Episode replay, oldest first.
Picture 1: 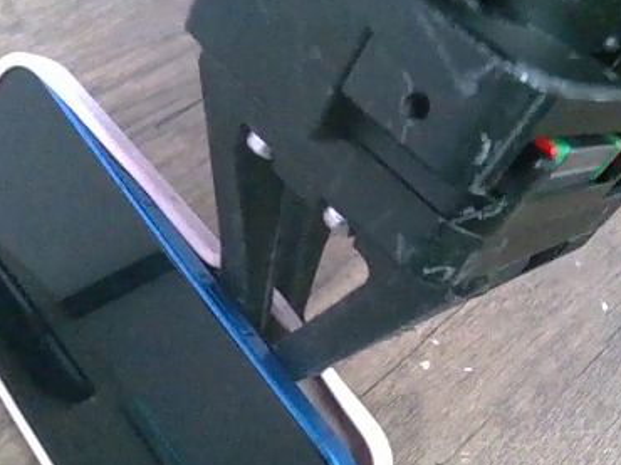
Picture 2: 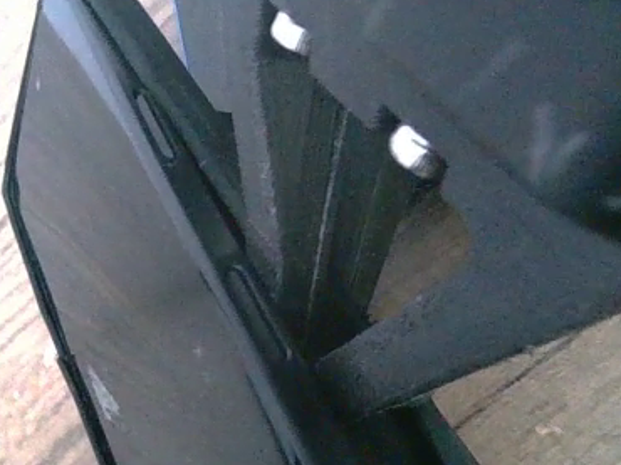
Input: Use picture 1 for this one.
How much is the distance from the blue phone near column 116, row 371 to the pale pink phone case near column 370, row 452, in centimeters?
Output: 6.4 cm
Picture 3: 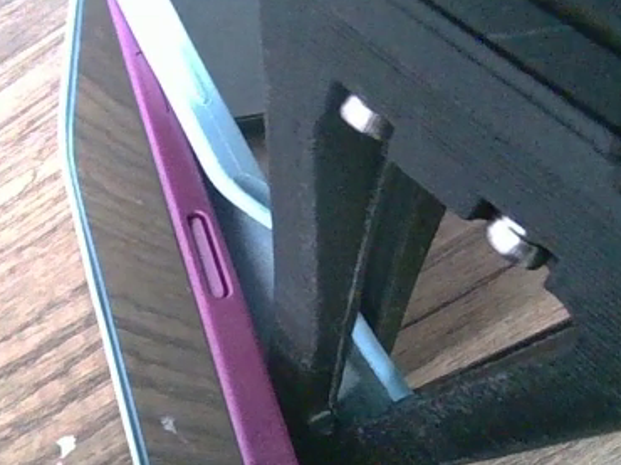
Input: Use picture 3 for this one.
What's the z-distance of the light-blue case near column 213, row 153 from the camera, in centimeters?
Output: 11.3 cm
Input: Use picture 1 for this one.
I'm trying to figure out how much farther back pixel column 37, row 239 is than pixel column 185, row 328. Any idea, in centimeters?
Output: 2.4 cm
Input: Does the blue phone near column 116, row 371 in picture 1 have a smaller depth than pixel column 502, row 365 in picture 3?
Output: no
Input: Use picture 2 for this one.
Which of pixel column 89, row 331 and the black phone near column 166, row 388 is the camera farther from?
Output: pixel column 89, row 331
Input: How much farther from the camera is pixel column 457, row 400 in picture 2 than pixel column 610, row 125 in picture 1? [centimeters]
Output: 4.5 cm
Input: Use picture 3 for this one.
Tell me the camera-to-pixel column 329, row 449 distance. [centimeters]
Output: 10.0 cm
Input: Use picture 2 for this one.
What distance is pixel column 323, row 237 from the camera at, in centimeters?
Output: 9.7 cm
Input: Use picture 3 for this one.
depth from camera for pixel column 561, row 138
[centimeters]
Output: 5.6 cm
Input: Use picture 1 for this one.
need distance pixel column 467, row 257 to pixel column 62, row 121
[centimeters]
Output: 12.3 cm
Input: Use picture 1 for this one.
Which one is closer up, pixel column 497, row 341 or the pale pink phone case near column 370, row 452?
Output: the pale pink phone case near column 370, row 452
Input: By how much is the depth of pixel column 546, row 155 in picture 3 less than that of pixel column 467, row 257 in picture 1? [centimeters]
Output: 2.3 cm
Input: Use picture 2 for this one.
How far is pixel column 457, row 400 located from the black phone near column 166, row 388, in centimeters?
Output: 5.7 cm
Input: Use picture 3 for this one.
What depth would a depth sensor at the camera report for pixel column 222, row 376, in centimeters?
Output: 9.6 cm
